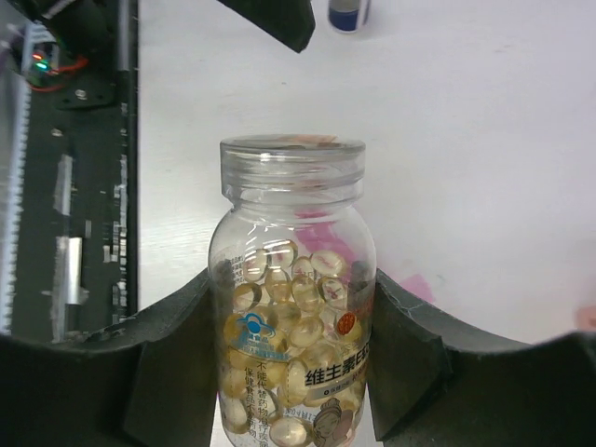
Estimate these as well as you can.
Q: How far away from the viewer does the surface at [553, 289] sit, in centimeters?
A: 36.3 centimeters
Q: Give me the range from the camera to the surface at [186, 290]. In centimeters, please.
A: 10.8 centimeters
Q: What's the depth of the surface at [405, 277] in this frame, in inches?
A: 14.5 inches
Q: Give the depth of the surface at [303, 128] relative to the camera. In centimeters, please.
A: 41.7 centimeters
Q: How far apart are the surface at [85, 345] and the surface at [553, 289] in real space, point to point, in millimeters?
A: 422 millimeters
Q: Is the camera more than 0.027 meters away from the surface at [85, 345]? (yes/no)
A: Yes
